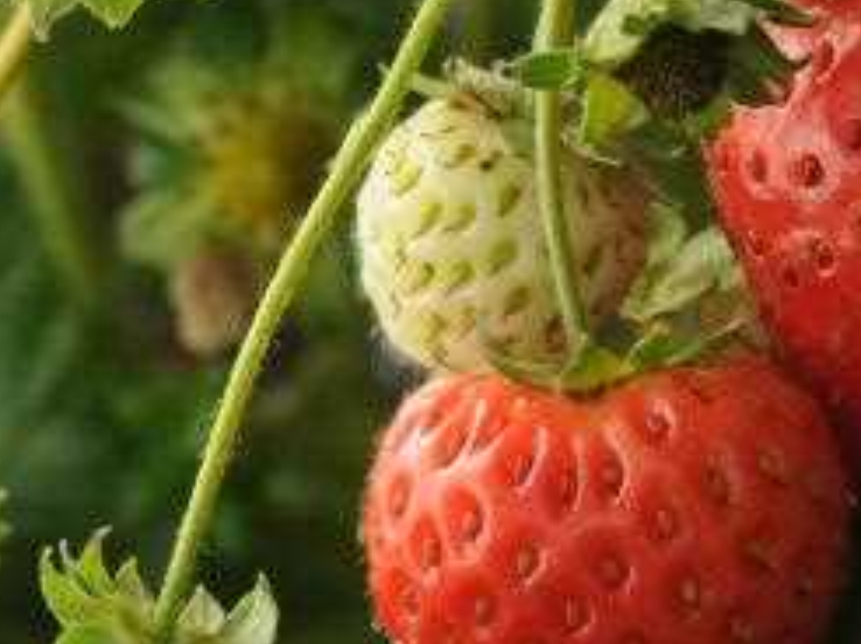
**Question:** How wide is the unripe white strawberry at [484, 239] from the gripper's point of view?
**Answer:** 1.8 centimetres

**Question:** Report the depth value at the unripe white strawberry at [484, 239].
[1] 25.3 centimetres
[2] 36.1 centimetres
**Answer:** 2

